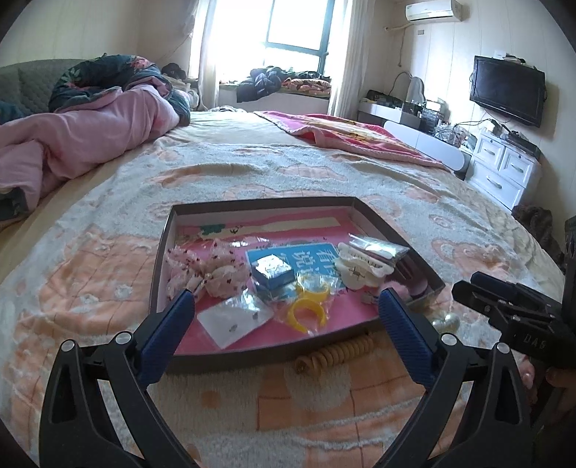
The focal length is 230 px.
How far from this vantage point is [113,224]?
29.3cm

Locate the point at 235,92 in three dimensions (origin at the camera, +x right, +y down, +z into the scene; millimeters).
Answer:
(-624, -1686, 2292)

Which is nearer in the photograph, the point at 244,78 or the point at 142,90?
the point at 142,90

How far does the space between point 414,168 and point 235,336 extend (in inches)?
35.37

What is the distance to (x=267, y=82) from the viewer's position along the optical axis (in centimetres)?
225.9

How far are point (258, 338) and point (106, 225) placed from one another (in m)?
0.310

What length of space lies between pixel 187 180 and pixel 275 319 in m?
0.379

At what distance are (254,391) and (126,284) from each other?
18.7 centimetres

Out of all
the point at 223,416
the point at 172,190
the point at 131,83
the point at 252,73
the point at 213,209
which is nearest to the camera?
the point at 223,416

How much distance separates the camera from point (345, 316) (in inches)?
8.60

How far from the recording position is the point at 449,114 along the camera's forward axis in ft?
5.414

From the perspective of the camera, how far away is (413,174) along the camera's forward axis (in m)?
0.688

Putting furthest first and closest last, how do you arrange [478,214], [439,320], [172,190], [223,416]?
[478,214], [172,190], [439,320], [223,416]

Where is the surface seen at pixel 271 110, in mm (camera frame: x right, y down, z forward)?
(-200, -1500, 2466)

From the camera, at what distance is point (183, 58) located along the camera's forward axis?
1808 millimetres

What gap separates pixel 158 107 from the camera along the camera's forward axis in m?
0.636

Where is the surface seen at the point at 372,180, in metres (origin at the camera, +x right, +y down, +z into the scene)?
(0.233, -0.145, 0.582)

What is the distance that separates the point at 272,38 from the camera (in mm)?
2322

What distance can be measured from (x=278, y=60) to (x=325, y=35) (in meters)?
0.895

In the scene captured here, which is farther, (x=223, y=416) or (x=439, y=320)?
(x=439, y=320)

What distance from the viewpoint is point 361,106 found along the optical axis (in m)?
2.569

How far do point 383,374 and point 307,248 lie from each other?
0.187 meters

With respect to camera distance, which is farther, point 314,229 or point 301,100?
point 301,100
